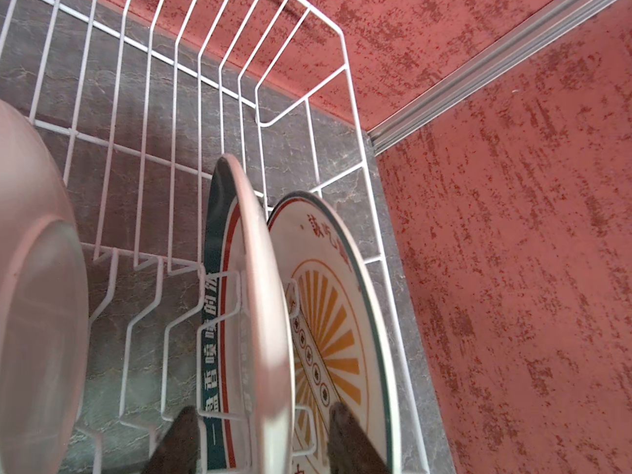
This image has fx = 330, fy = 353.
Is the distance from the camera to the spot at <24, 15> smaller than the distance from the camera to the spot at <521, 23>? yes
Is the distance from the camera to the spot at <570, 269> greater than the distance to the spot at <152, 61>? yes
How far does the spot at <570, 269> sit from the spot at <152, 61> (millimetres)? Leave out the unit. 551
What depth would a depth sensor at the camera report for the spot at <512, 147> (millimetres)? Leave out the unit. 537
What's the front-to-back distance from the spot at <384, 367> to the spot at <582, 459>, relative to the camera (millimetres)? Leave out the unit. 332
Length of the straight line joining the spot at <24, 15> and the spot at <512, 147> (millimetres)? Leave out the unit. 603
